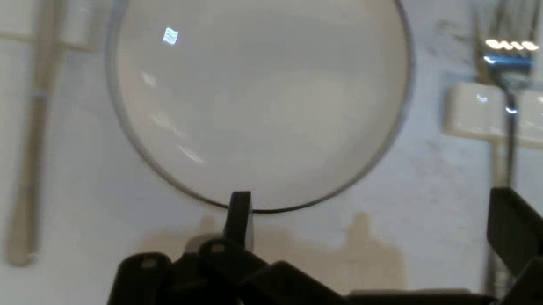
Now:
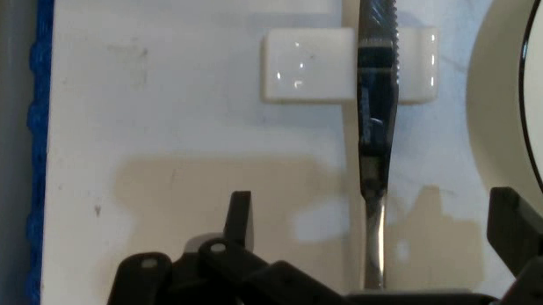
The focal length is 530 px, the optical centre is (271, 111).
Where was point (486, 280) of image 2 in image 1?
[104, 175]
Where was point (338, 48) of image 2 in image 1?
[29, 3]
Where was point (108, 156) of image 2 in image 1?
out of view
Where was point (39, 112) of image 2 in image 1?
out of view
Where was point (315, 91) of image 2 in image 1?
[10, 28]
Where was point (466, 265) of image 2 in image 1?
[94, 162]
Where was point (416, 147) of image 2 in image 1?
[78, 80]
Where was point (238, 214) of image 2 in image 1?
on the gripper
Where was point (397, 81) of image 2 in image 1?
[61, 29]
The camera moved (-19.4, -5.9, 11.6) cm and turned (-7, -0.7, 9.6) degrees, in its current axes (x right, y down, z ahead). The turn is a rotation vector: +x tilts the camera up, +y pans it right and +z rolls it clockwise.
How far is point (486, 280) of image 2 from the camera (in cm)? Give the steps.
In image 1: (104, 175)
Lens distortion: small
Without the rotation = (104, 175) rotated by (7, 0.7, -9.6) degrees = (120, 136)
Disparity in x = 120 − 486 = -366 px
Pixels from centre = 120 − 271 = -151 px
Depth = (focal length × move right − pixels from centre × move ahead) / disparity = (530 × (-19.4) − (-151) × 11.6) / (-366) = (-10282 − (-1751.6)) / (-366) = -8530.4 / (-366) = 23.3 cm
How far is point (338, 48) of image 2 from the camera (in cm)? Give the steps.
In image 1: (29, 3)
Lens distortion: small
Without the rotation = (29, 3) rotated by (7, 0.7, -9.6) degrees = (10, -22)
Disparity in x = 10 − 338 = -328 px
Pixels from centre = 10 − 271 = -261 px
Depth = (focal length × move right − pixels from centre × move ahead) / disparity = (530 × (-19.4) − (-261) × 11.6) / (-328) = (-10282 − (-3027.6)) / (-328) = -7254.4 / (-328) = 22.1 cm
